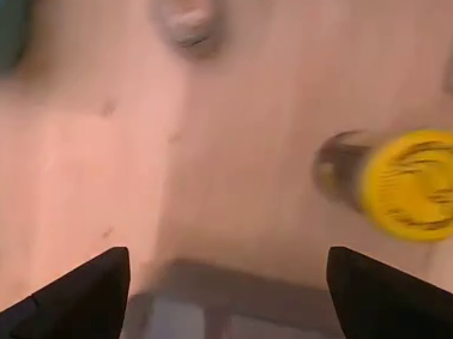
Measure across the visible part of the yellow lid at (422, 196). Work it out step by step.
Actual size ≈ 4.6 cm
Edges: (422, 131), (422, 240)
Size in the image = 240 - 131 = 109 px
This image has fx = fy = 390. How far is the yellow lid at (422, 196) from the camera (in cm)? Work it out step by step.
Depth = focal length × actual size / size in the image = 390 × 4.6 / 109 = 16.5 cm
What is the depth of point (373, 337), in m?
0.09
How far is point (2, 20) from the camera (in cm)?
22.6
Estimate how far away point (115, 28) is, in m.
0.26
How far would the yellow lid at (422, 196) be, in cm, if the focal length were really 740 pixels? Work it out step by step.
Depth = focal length × actual size / size in the image = 740 × 4.6 / 109 = 31.2 cm
